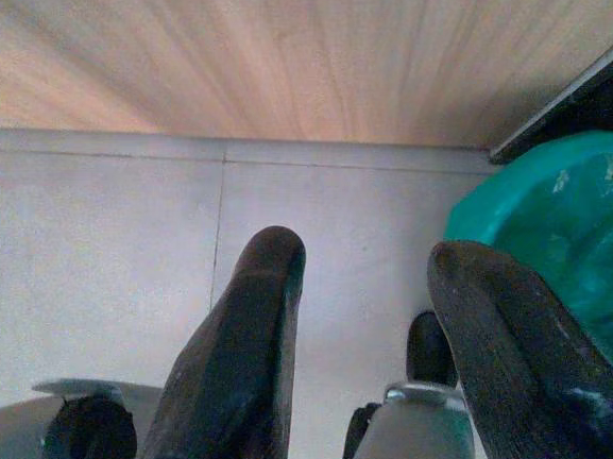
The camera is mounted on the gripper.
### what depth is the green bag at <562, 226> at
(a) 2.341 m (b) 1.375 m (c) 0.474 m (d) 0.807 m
c

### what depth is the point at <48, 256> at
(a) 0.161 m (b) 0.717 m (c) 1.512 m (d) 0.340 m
b

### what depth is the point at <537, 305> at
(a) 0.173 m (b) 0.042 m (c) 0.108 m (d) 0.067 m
d

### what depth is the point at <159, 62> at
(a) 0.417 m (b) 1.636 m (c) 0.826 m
a

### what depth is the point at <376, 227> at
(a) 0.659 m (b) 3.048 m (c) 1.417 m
a

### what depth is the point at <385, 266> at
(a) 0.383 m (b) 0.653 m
b

